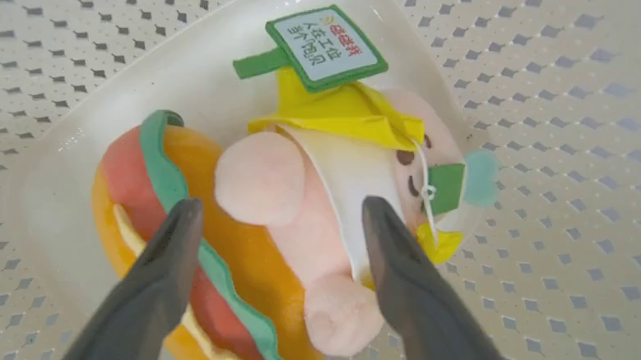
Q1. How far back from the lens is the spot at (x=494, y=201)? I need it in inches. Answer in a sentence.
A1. Measured from the camera, the spot at (x=494, y=201) is 8.7 inches away.

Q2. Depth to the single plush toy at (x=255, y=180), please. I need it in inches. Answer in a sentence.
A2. The distance from the camera to the single plush toy at (x=255, y=180) is 5.7 inches.

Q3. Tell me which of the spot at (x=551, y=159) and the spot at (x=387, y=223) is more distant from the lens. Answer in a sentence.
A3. Comparing the spot at (x=551, y=159) with the spot at (x=387, y=223), the object at greater depth is the spot at (x=551, y=159).

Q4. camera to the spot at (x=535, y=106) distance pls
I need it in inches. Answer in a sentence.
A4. Measured from the camera, the spot at (x=535, y=106) is 6.9 inches away.

